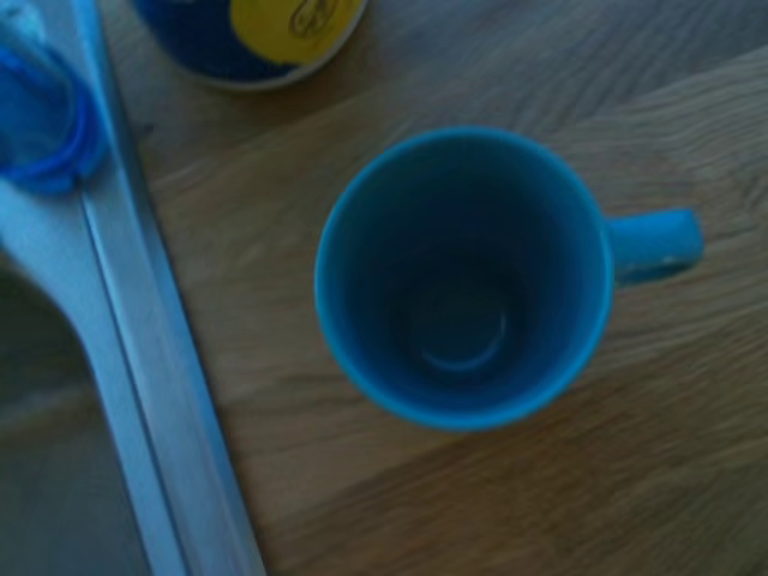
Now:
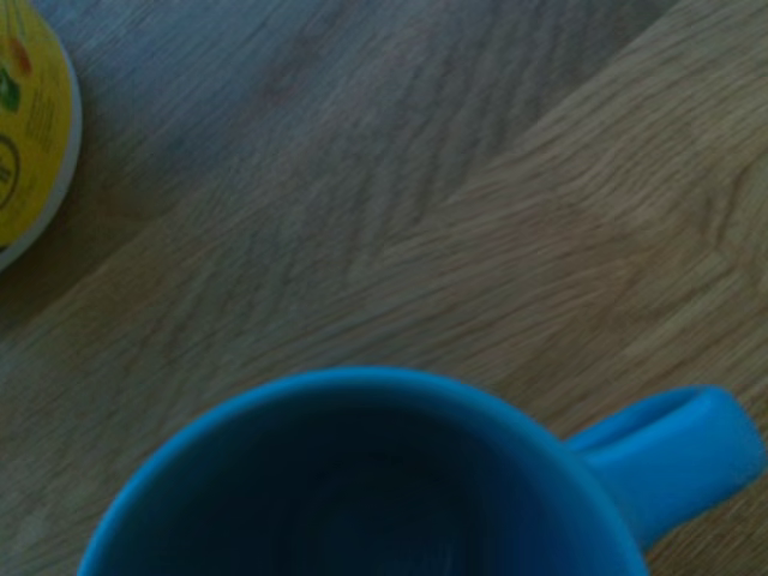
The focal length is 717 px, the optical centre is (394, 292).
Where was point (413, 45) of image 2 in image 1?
[592, 14]
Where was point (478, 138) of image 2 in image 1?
[613, 89]
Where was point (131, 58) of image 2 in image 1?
out of view
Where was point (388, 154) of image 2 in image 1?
[549, 82]
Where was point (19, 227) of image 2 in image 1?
[311, 58]
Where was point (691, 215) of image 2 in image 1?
[740, 183]
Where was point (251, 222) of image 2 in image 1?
[446, 100]
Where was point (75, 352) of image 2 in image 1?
[315, 147]
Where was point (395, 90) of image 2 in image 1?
[569, 41]
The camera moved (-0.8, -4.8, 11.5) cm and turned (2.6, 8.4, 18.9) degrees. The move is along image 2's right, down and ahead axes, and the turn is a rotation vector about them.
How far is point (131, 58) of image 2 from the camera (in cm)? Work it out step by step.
Match in image 1: out of view, so can't triangulate
Depth by eye ≈ 23.1 cm
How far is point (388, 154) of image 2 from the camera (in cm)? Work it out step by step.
Match in image 1: (549, 82)
Lens distortion: small
Without the rotation = (549, 82) rotated by (-2.6, -8.4, -18.9) degrees = (374, 98)
Disparity in y = 98 − 154 = -56 px
Pixels from centre = 98 − 292 = -194 px
Depth = (focal length × move down − pixels from centre × move ahead) ÷ disparity = (717 × (-4.8) − (-194) × 11.5) ÷ (-56) = (-3441.6 − (-2231)) ÷ (-56) = -1210.6 ÷ (-56) = 21.6 cm
